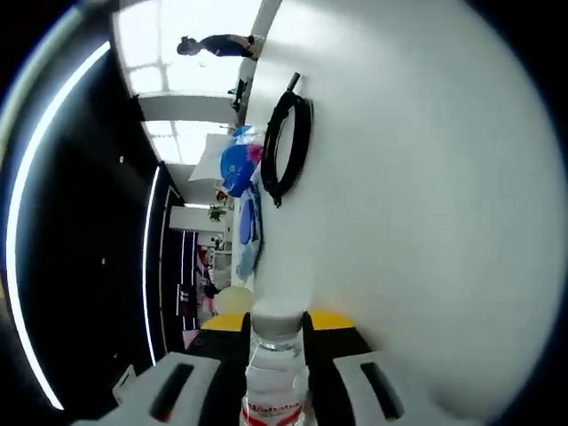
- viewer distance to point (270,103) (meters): 0.356
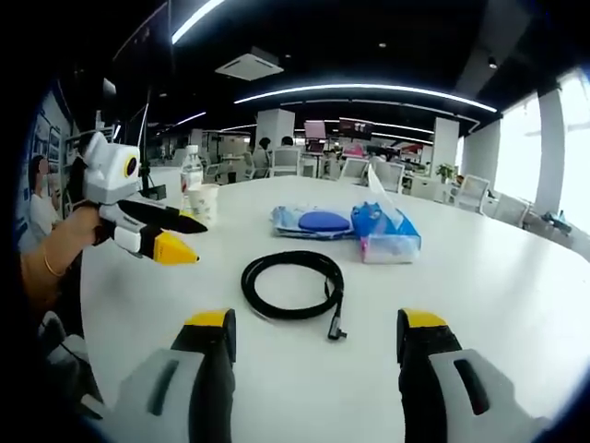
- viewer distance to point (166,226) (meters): 0.215
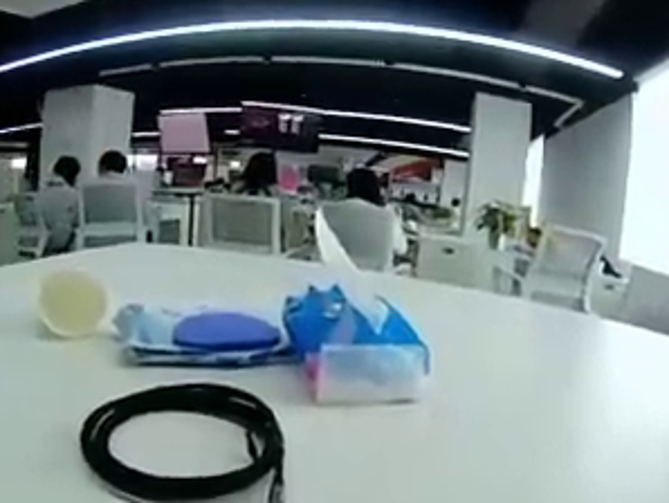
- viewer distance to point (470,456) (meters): 0.309
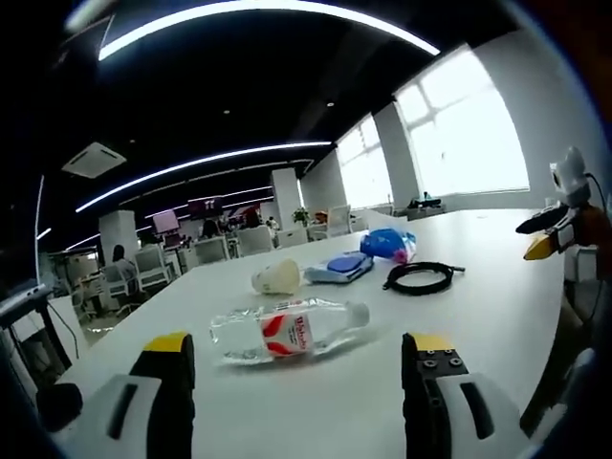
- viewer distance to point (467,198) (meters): 1.830
